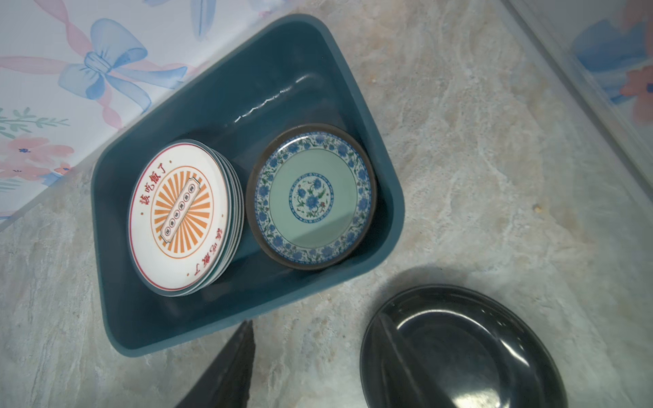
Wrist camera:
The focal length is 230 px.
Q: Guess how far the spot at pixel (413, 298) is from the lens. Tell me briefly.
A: The z-distance from the camera to the spot at pixel (413, 298) is 21.3 centimetres.
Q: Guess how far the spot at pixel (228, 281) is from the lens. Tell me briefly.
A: The z-distance from the camera to the spot at pixel (228, 281) is 29.8 centimetres.
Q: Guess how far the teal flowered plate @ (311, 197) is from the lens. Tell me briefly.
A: The z-distance from the camera to the teal flowered plate @ (311, 197) is 26.2 centimetres.
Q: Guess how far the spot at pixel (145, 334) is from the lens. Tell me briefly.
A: The z-distance from the camera to the spot at pixel (145, 334) is 27.3 centimetres.
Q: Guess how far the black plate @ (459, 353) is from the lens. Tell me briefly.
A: The z-distance from the camera to the black plate @ (459, 353) is 20.5 centimetres.
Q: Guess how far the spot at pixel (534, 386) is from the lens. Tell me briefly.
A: The z-distance from the camera to the spot at pixel (534, 386) is 18.1 centimetres.
